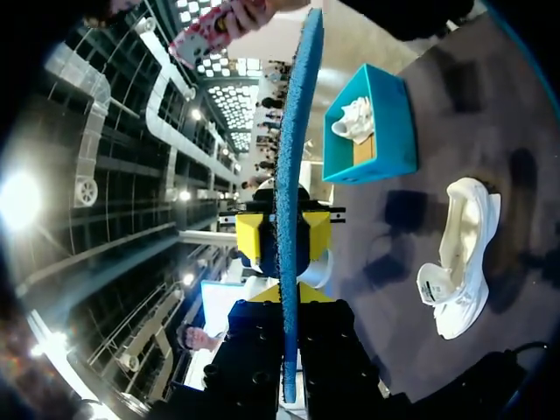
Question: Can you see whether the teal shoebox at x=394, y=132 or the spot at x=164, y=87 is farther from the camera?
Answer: the spot at x=164, y=87

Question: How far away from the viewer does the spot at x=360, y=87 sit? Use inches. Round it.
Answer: roughly 18 in

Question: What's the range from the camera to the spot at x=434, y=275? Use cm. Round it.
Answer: roughly 20 cm

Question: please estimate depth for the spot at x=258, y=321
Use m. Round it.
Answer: roughly 0.07 m

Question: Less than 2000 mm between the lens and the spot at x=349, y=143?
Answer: yes

